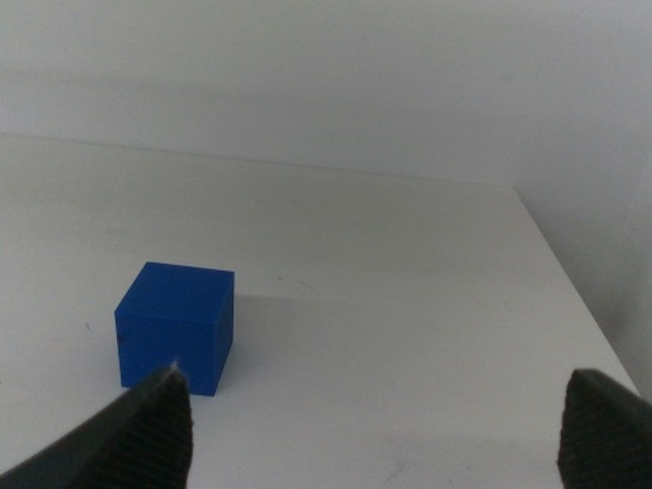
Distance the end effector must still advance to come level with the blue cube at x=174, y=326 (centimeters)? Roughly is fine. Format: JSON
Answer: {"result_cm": 18}
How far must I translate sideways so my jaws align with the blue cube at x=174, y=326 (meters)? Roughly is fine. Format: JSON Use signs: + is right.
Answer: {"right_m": -0.10}
